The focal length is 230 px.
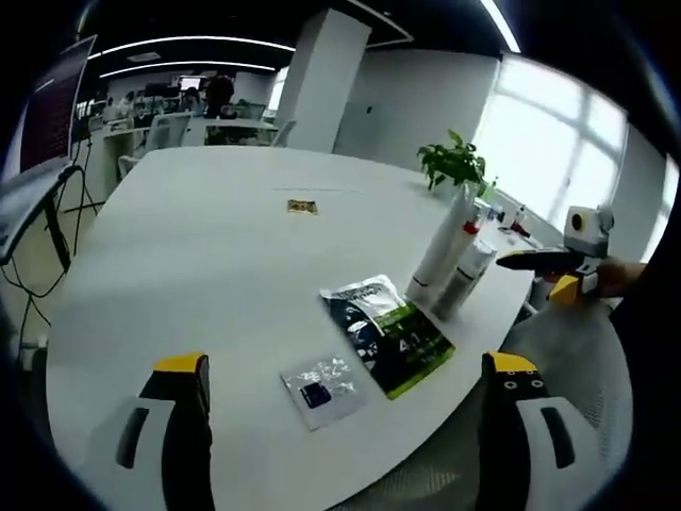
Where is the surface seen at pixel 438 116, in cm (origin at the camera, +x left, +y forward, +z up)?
(-117.2, 226.5, 174.3)

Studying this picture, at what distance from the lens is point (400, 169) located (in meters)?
1.456

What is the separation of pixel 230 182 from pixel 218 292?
0.391 m

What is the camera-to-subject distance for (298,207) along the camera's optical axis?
483 millimetres

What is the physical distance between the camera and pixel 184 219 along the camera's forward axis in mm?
329

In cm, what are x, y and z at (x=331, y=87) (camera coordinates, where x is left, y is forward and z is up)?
(18.8, 241.2, 224.6)

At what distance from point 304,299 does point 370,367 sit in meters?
0.115

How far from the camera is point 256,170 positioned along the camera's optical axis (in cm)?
63.8

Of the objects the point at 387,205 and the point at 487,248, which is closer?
the point at 487,248

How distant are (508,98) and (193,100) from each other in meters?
4.111

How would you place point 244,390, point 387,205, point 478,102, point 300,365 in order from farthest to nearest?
point 478,102, point 387,205, point 300,365, point 244,390

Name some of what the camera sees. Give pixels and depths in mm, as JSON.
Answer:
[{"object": "white table", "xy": [213, 256], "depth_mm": 282}]

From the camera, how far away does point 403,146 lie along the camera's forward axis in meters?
2.750

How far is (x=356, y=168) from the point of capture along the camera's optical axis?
3.394ft

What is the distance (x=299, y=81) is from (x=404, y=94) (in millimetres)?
1462

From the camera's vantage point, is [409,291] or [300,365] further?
[409,291]

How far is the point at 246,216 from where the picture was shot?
39.3 centimetres

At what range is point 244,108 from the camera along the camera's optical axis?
2852 mm
